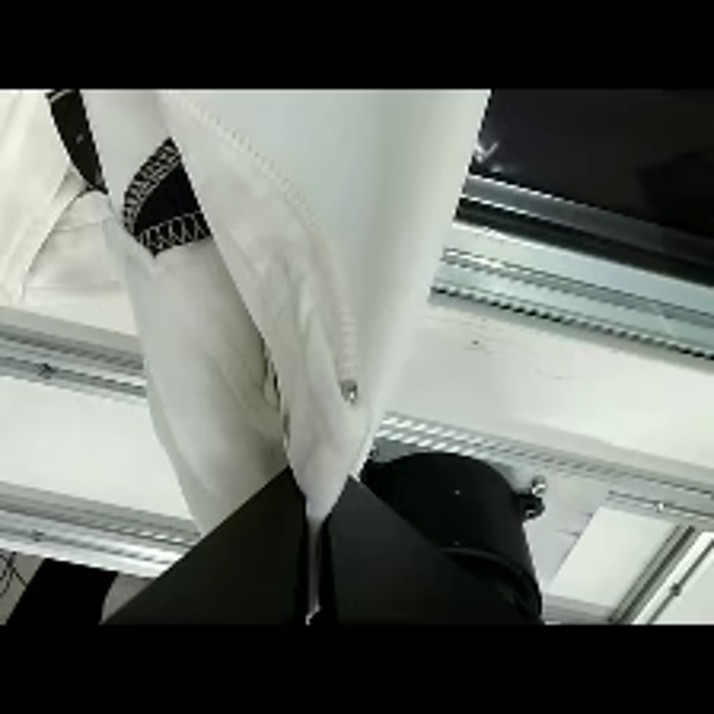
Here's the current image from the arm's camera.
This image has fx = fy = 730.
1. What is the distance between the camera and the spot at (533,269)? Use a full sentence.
The spot at (533,269) lies at roughly 0.368 m from the camera.
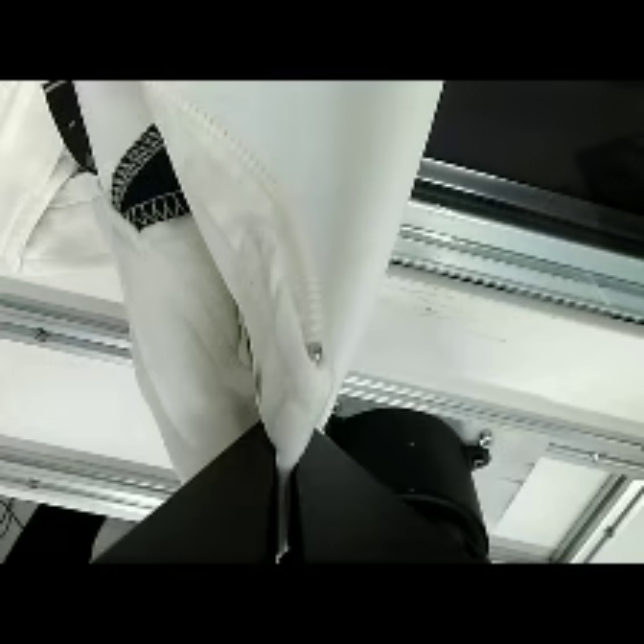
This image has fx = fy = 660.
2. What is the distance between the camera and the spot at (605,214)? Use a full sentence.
The spot at (605,214) lies at roughly 0.357 m from the camera.
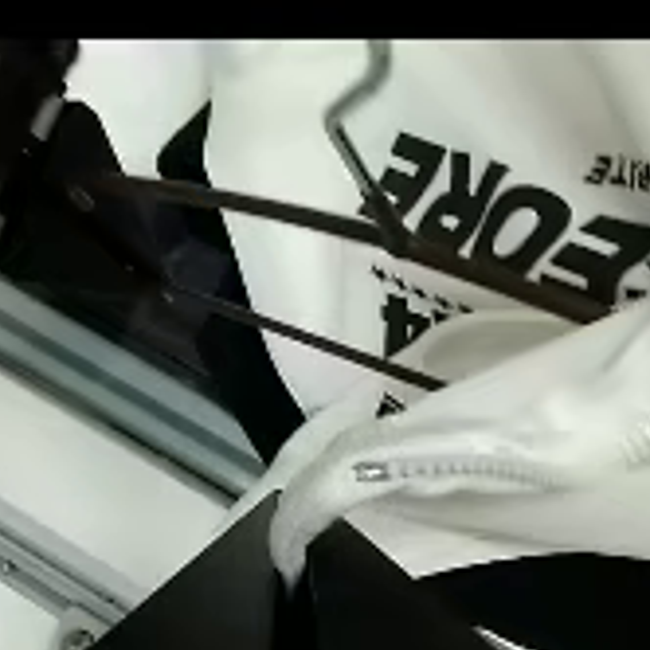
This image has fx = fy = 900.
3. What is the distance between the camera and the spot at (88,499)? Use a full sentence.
The spot at (88,499) lies at roughly 0.493 m from the camera.
